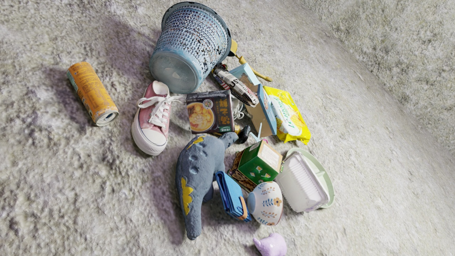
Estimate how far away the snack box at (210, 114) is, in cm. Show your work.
Opposite edges: (187, 111), (232, 111)
Physical size ≈ 11.8 cm
Apparent size = 232 − 187 = 45 px
Focal length ≈ 330 px
Distance = focal length × physical size / apparent size = 330 × 11.8 / 45 = 86.5 cm
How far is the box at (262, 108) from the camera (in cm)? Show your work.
Opposite edges: (253, 85), (268, 136)
Physical size ≈ 17.4 cm
Apparent size = √((268 − 253)² + (136 − 85)²) = 53 px
Distance = focal length × physical size / apparent size = 330 × 17.4 / 53 = 108.3 cm
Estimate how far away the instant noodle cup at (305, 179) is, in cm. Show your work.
Opposite edges: (287, 155), (318, 208)
Physical size ≈ 18.0 cm
Apparent size = √((318 − 287)² + (208 − 155)²) = 61 px
Distance = focal length × physical size / apparent size = 330 × 18.0 / 61 = 97.4 cm
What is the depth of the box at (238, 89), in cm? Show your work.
Opposite edges: (213, 68), (256, 105)
Physical size ≈ 16.8 cm
Apparent size = √((256 − 213)² + (105 − 68)²) = 57 px
Distance = focal length × physical size / apparent size = 330 × 16.8 / 57 = 97.3 cm
